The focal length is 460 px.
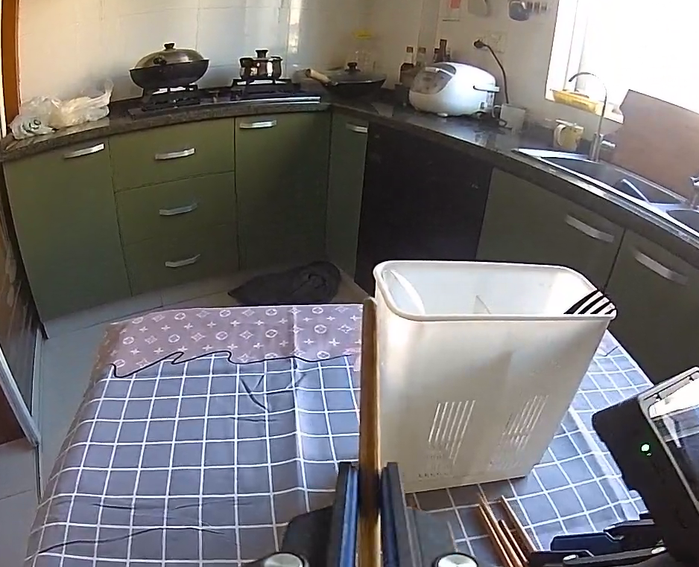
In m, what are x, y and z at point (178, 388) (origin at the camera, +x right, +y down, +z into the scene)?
(-0.158, 0.092, 0.392)

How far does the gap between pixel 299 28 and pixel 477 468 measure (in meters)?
2.279

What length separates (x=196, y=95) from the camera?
170.5 centimetres

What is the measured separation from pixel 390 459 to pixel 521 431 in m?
0.093

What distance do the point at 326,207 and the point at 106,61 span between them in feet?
4.056

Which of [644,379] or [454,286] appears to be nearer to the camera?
[454,286]

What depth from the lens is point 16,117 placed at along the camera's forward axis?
1355mm

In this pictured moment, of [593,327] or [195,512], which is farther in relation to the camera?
[195,512]

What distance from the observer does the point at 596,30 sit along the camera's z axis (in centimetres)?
134.3

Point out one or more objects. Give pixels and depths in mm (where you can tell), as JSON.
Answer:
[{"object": "sink counter", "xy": [668, 199]}, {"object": "loose chopsticks", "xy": [508, 541], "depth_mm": 268}, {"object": "white slotted utensil holder", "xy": [482, 385], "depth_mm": 254}, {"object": "grey checked cloth", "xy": [191, 444], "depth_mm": 334}]

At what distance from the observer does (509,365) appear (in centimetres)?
24.9

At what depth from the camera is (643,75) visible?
1.226 metres

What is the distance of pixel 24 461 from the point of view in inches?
41.50

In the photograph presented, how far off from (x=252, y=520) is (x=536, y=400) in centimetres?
20.7

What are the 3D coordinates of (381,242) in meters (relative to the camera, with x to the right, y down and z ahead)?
(0.114, -0.149, 1.670)

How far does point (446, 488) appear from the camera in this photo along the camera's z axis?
311 millimetres

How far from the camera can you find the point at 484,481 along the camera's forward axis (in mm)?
312

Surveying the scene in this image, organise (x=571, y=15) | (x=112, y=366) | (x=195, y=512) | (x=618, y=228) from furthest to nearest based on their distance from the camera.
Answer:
(x=571, y=15), (x=618, y=228), (x=112, y=366), (x=195, y=512)
